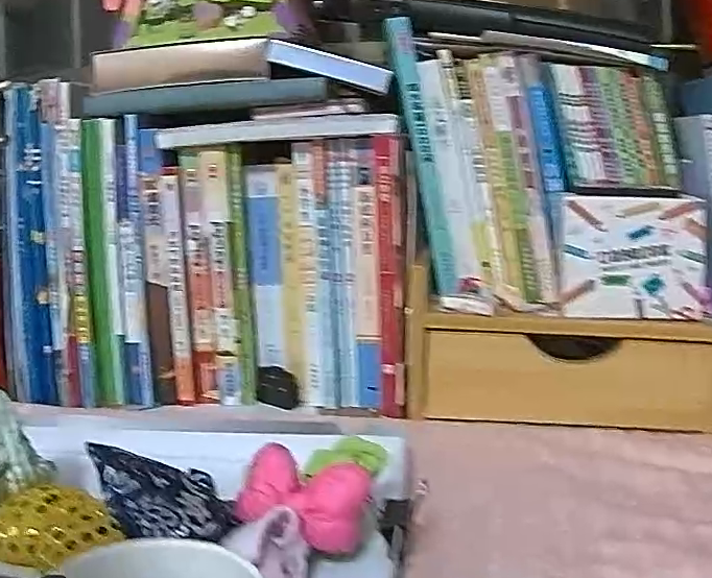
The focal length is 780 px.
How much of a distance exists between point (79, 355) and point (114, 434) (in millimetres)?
160

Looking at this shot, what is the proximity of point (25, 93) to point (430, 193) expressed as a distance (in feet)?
1.168

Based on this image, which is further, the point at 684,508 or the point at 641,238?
the point at 641,238

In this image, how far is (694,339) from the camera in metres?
0.569

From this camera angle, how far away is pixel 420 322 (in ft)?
1.991

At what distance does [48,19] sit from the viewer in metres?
0.928

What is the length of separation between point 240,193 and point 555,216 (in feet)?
0.873

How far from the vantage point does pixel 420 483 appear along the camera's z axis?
19.45 inches

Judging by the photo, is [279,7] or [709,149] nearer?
[709,149]

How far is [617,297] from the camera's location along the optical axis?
0.588 meters

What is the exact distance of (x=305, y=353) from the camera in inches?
26.61

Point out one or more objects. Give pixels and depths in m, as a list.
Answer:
- pink bow (313, 501): 0.365 m

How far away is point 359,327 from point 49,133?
1.037 feet

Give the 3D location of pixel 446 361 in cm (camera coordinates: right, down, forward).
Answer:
(7.0, 5.5, 60.1)

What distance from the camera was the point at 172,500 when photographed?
1.147 ft

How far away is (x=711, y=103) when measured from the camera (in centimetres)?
60.6

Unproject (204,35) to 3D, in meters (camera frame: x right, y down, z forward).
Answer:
(-0.136, -0.236, 0.682)
